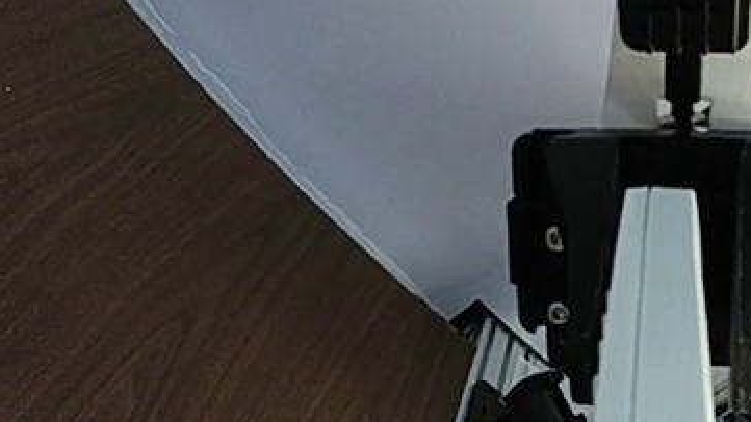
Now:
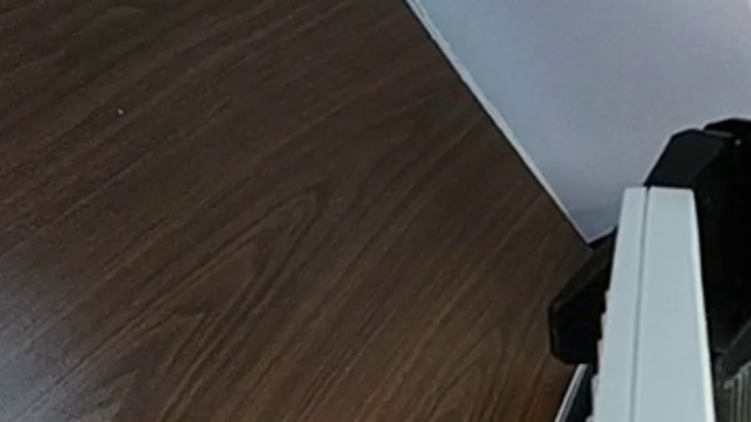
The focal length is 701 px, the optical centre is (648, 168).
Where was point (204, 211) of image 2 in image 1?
[83, 352]
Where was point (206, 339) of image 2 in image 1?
out of view
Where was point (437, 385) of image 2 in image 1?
out of view
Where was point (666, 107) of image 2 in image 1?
[492, 182]
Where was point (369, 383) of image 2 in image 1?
out of view
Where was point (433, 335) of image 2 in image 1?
out of view
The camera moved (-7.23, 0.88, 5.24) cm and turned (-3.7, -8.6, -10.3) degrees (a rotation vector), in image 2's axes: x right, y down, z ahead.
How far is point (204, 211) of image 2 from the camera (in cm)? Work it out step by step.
In image 1: (83, 352)
Lens distortion: too large to triangulate
Depth ≈ 38.7 cm
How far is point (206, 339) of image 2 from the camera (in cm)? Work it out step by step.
In image 1: out of view, so can't triangulate
Depth ≈ 35.2 cm
